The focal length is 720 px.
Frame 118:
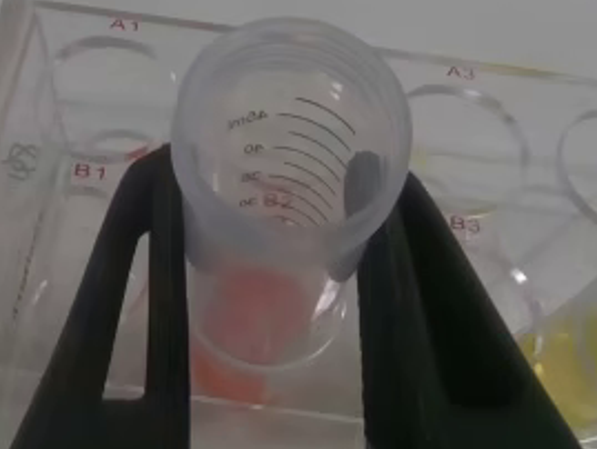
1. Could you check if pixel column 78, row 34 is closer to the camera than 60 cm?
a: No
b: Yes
b
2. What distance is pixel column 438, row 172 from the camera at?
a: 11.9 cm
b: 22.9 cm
b
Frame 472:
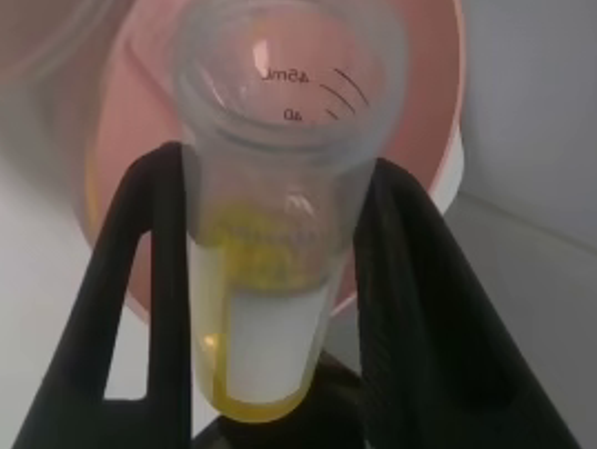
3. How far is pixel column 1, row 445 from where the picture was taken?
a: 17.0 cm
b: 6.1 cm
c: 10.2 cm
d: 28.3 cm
d
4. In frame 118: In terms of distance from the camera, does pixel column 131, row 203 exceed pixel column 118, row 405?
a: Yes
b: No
a
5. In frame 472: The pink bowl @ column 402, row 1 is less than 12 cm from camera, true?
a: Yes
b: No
b
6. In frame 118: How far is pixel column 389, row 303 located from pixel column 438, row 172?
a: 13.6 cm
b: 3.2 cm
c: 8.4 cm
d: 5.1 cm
a
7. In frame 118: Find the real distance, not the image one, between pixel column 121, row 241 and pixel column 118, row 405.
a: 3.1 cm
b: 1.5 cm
a
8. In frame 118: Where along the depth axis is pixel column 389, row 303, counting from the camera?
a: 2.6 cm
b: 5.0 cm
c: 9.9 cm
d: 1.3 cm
c
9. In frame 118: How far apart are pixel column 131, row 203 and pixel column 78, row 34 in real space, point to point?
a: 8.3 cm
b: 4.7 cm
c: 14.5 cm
c
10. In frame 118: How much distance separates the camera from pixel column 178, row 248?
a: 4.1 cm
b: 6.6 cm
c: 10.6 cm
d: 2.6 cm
c
